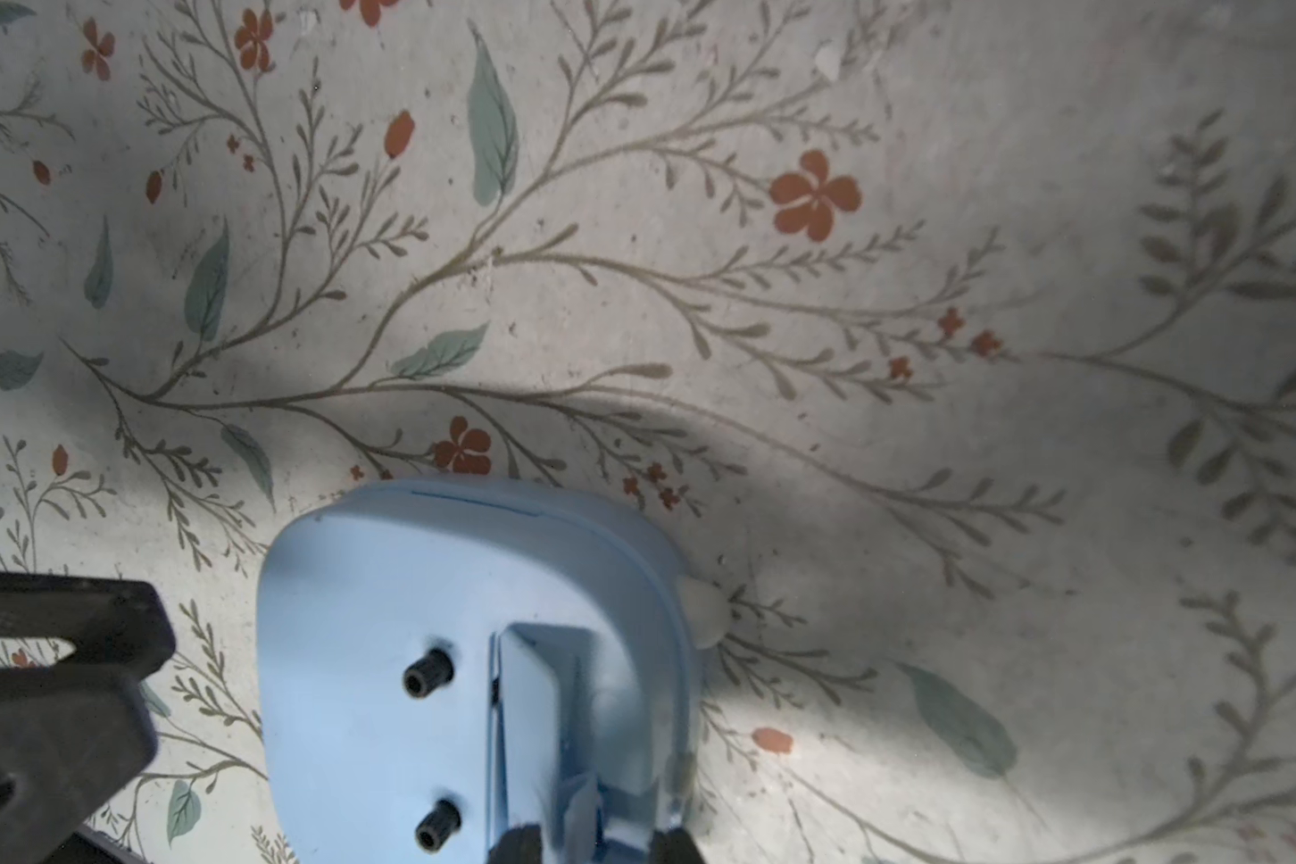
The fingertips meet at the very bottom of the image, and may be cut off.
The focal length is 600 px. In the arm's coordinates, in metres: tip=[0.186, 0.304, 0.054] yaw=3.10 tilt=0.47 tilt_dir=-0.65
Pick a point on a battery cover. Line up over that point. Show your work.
Battery cover: pixel (531, 726)
Spot straight below the gripper: (627, 816)
Error right in the picture ≈ -0.017 m
Error up in the picture ≈ 0.015 m
Picture right, in the arm's axes = (cos(yaw), sin(yaw)) = (cos(3.10), sin(3.10)) = (-0.999, 0.042)
Picture up, in the arm's axes = (-sin(yaw), cos(yaw)) = (-0.042, -0.999)
Move = error right × picture right + error up × picture up = -0.017 × (-0.999, 0.042) + 0.015 × (-0.042, -0.999) = (0.016, -0.016) m
New position = tip + move = (0.186, 0.304) + (0.016, -0.016) = (0.202, 0.288) m
Distance to move = √(0.016² + (-0.016)²) = 0.023 m
Already lined up (within 0.02 m)? 0.023 ≥ 0.02, so no
